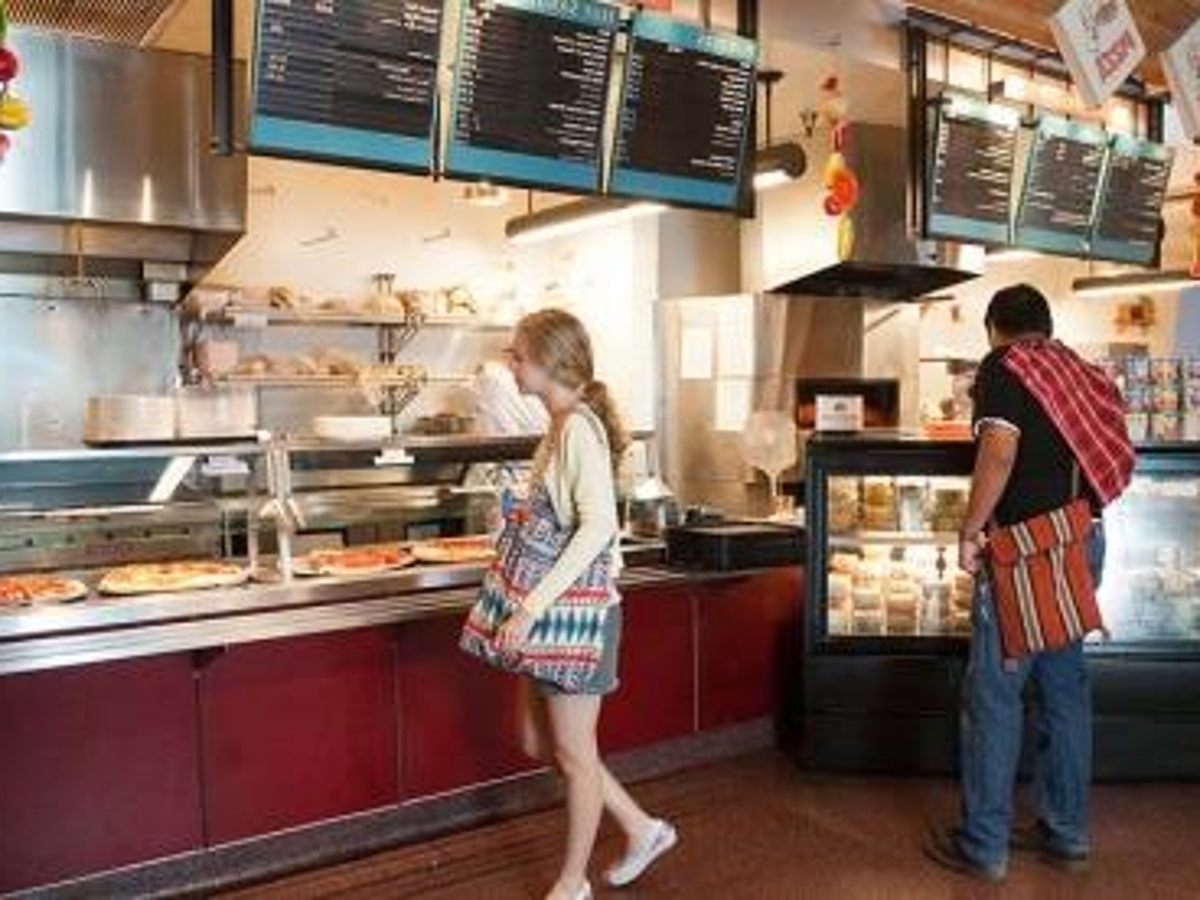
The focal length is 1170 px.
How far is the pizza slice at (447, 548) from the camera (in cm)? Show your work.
Opposite edges: (411, 553), (494, 546)
Physical size ≈ 29.5 cm
Size in the image = √((494 - 411)² + (553 - 546)²) = 83 px
Distance = focal length × physical size / size in the image = 1170 × 29.5 / 83 = 415.8 cm
